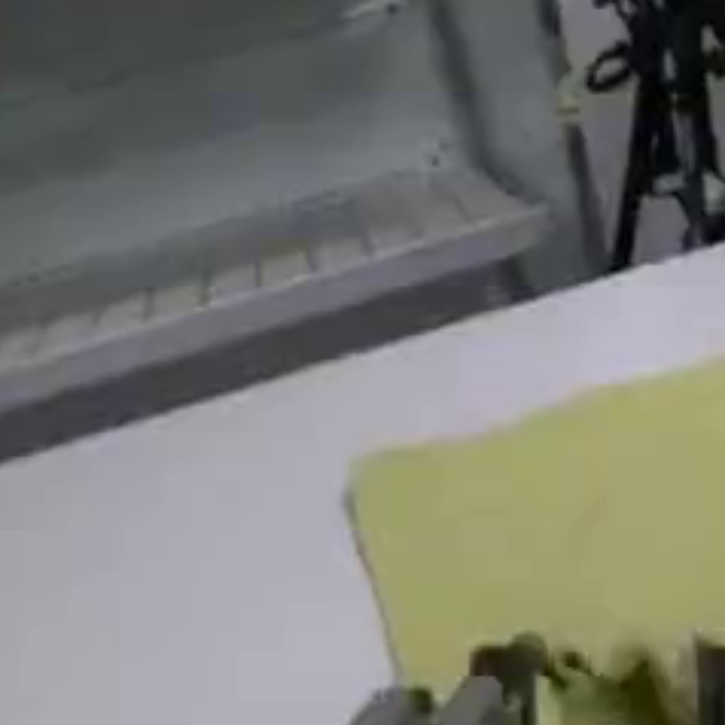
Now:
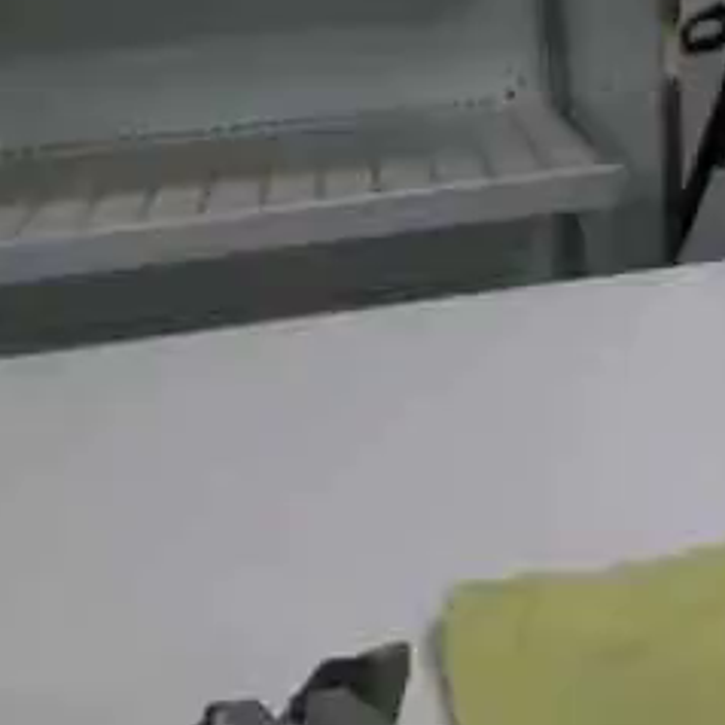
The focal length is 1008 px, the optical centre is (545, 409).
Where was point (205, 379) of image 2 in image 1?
[146, 462]
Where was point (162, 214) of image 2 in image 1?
[110, 329]
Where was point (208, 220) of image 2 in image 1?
[154, 327]
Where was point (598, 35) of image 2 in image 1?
[501, 88]
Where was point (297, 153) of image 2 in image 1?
[234, 250]
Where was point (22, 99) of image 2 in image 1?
out of view
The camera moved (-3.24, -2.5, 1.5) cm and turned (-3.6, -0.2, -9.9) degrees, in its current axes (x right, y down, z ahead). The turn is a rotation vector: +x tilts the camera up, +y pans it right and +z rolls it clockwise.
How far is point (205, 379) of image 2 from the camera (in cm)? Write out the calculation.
Same point in image 1: (146, 462)
Lens distortion: small
Without the rotation = (146, 462) rotated by (3.6, 0.2, 9.9) degrees = (152, 330)
Disparity in x = 152 - 205 = -53 px
Pixels from centre = 152 - 545 = -393 px
Depth = (focal length * move right - pixels from centre * move ahead) / disparity = (1008 * (-3.24) - (-393) * 1.5) / (-53) = (-3265.92 - (-589.5)) / (-53) = -2676.42 / (-53) = 50.5 cm
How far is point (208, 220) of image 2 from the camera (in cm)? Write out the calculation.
Same point in image 1: (154, 327)
Lens distortion: small
Without the rotation = (154, 327) rotated by (3.6, 0.2, 9.9) degrees = (180, 197)
Disparity in x = 180 - 208 = -28 px
Pixels from centre = 180 - 545 = -365 px
Depth = (focal length * move right - pixels from centre * move ahead) / disparity = (1008 * (-3.24) - (-365) * 1.5) / (-28) = (-3265.92 - (-547.5)) / (-28) = -2718.42 / (-28) = 97.1 cm
